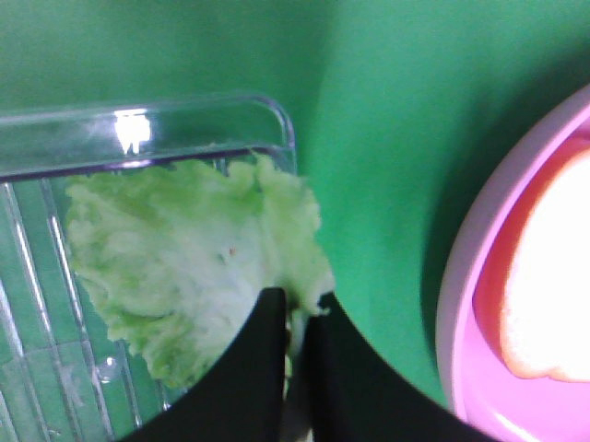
<question>Pixel <278, 361> — depth?</question>
<answer>87mm</answer>
<question>Can you tell me whether pixel <527, 117> or pixel <167, 93> is closer to the camera?</question>
<answer>pixel <167, 93></answer>
<question>Roughly how far is pixel <417, 392> from pixel <199, 70> in the actual scene?</question>
<answer>116mm</answer>
